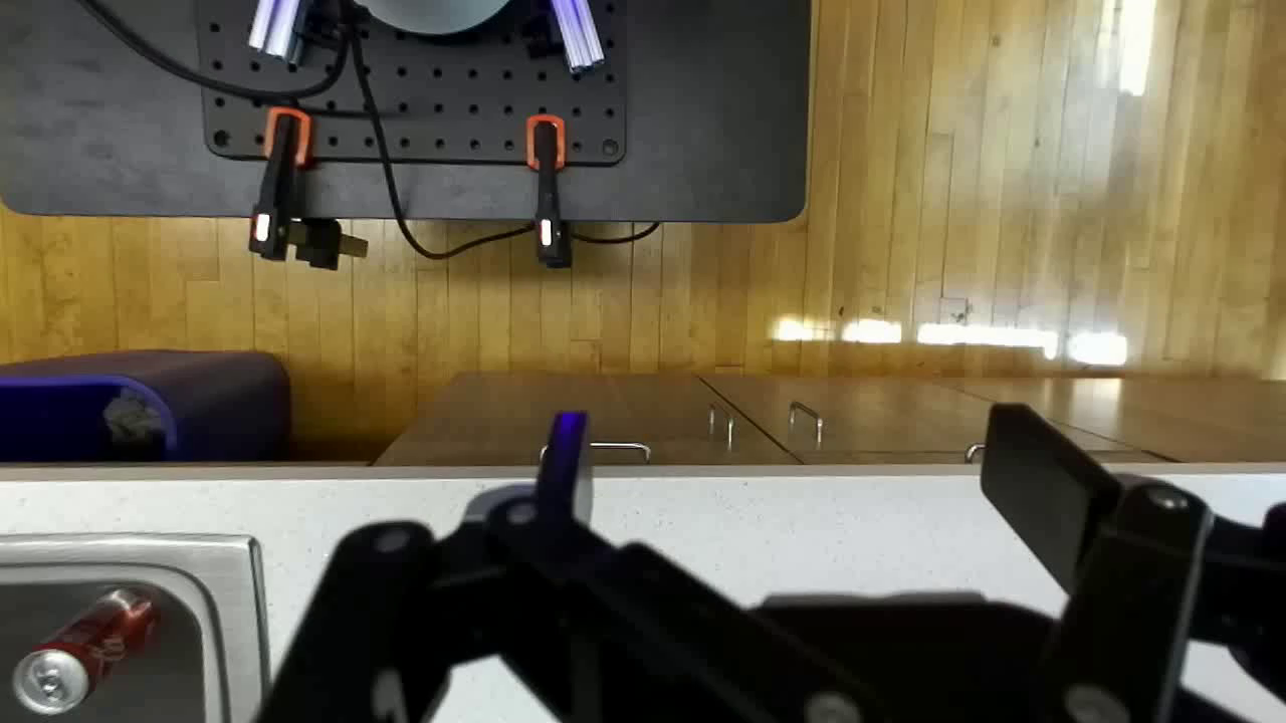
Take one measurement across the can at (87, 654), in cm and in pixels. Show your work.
Actual span ≈ 4.6 cm
Endpoints: (64, 627), (107, 676)
Span in the image = √((107 − 64)² + (676 − 627)²) = 65 px
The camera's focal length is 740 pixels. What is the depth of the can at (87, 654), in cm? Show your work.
Distance from the camera = focal length × actual span ÷ span in the image = 740 × 4.6 ÷ 65 = 52.4 cm
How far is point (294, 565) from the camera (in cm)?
56.8
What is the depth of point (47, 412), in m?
0.92
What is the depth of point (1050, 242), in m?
1.61
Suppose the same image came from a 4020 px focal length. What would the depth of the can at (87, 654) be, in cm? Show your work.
Distance from the camera = focal length × actual span ÷ span in the image = 4020 × 4.6 ÷ 65 = 284.5 cm
